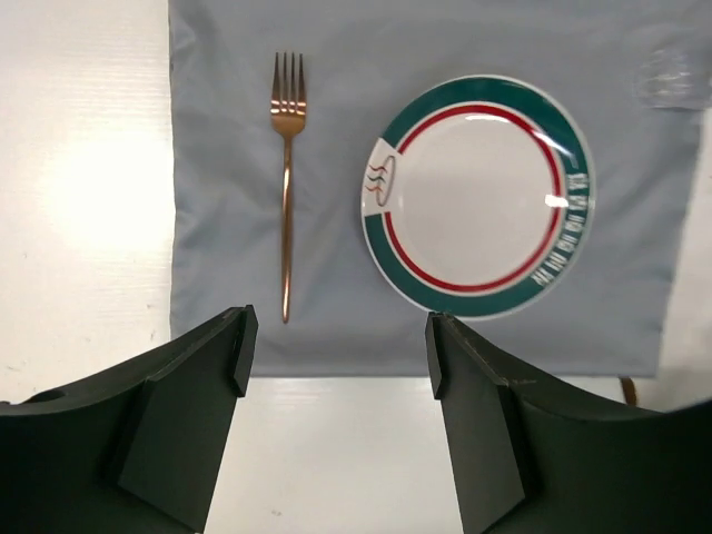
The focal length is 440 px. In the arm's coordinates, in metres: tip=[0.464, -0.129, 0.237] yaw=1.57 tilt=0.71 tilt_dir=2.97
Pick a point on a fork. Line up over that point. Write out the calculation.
Fork: at (287, 110)
Spot straight below the gripper: (312, 242)
Gap right in the picture ≈ -0.019 m
Gap up in the picture ≈ 0.104 m
Picture right, in the arm's axes = (cos(yaw), sin(yaw)) = (cos(1.57), sin(1.57)) = (0.001, 1.000)
Picture up, in the arm's axes = (-sin(yaw), cos(yaw)) = (-1.000, 0.001)
Move = gap right × picture right + gap up × picture up = -0.019 × (0.001, 1.000) + 0.104 × (-1.000, 0.001) = (-0.104, -0.019) m
Target = tip + move = (0.464, -0.129) + (-0.104, -0.019) = (0.360, -0.148) m
Length of the move = √((-0.104)² + (-0.019)²) = 0.106 m
Lined up already (within 0.02 m)? 0.106 ≥ 0.02, so no
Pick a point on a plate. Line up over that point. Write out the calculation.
Plate: at (478, 189)
Spot straight below the gripper: (312, 242)
Gap right in the picture ≈ 0.142 m
Gap up in the picture ≈ 0.044 m
Picture right, in the arm's axes = (cos(yaw), sin(yaw)) = (cos(1.57), sin(1.57)) = (0.001, 1.000)
Picture up, in the arm's axes = (-sin(yaw), cos(yaw)) = (-1.000, 0.001)
Move = gap right × picture right + gap up × picture up = 0.142 × (0.001, 1.000) + 0.044 × (-1.000, 0.001) = (-0.044, 0.142) m
Target = tip + move = (0.464, -0.129) + (-0.044, 0.142) = (0.420, 0.013) m
Length of the move = √((-0.044)² + 0.142²) = 0.149 m
Lined up already (within 0.02 m)? 0.149 ≥ 0.02, so no
